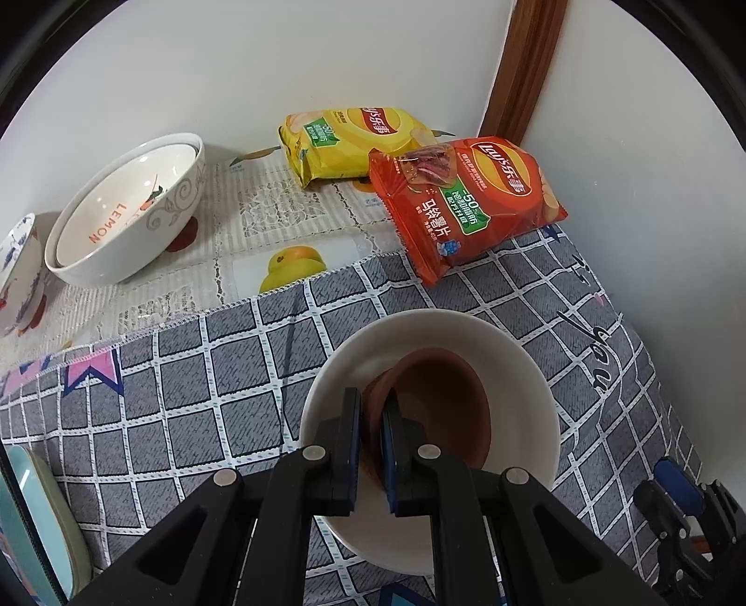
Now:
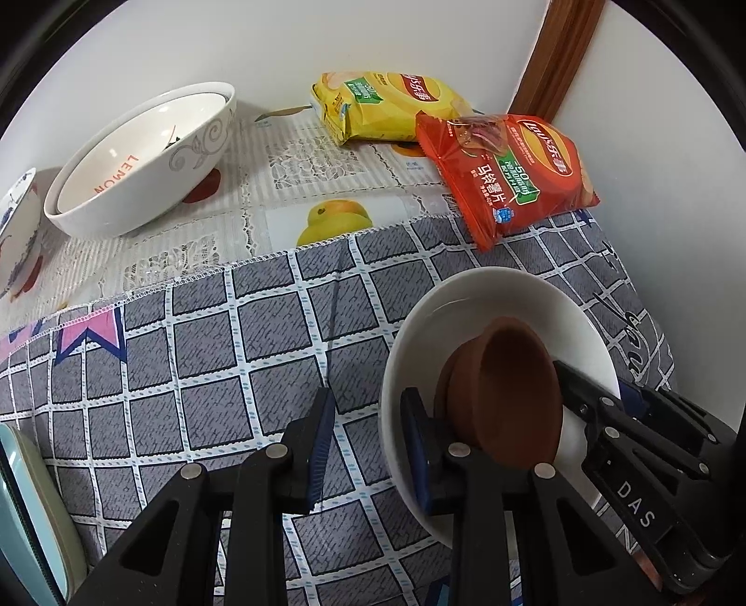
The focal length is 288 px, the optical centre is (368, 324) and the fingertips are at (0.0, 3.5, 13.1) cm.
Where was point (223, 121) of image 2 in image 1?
[191, 180]
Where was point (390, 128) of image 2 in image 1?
[348, 168]
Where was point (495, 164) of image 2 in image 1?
[440, 198]
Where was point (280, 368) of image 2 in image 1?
[244, 401]
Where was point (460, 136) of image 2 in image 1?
[407, 173]
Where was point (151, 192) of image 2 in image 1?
[136, 247]
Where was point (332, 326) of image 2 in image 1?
[286, 364]
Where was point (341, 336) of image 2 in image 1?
[294, 373]
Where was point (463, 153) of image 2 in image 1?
[409, 190]
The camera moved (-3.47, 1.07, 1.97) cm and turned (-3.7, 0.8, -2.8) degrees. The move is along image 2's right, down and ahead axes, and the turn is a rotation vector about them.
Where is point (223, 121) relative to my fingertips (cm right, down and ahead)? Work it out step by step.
Same point in image 1: (191, 180)
Lens distortion: too large to triangulate
Estimated depth ≈ 14.6 cm
Right of the camera ≈ -10.3 cm
Down from the camera ≈ -14.3 cm
From the fingertips = (right, down, depth) - fingertips = (-10.3, -14.3, 14.6) - (0.0, 3.5, 13.1) = (-10.3, -17.8, 1.5) cm
Would closing now pinch that exact spot? no
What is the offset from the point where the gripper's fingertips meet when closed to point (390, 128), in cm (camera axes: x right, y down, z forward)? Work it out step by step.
Same point in image 1: (348, 168)
Lens distortion: too large to triangulate
Estimated depth ≈ 21.5 cm
Right of the camera ≈ 2.0 cm
Down from the camera ≈ -17.6 cm
From the fingertips = (right, down, depth) - fingertips = (2.0, -17.6, 21.5) - (0.0, 3.5, 13.1) = (2.0, -21.1, 8.4) cm
Would closing now pinch that exact spot? no
